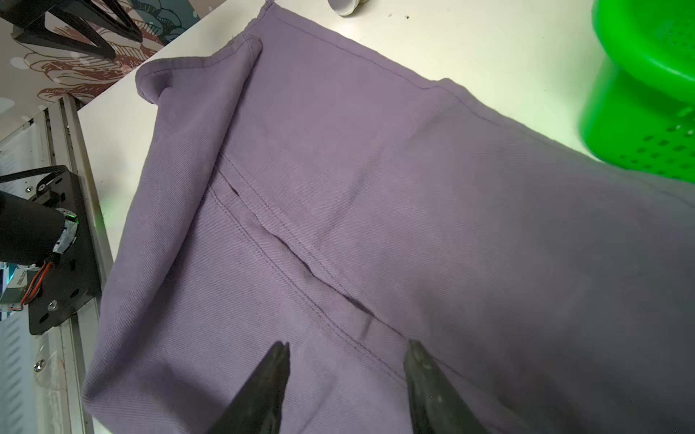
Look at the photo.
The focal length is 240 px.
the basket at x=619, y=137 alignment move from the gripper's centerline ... 19 centimetres right, 6 centimetres up
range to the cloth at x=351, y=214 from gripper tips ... 14 centimetres
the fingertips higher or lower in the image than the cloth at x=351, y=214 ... lower
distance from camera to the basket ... 17 centimetres
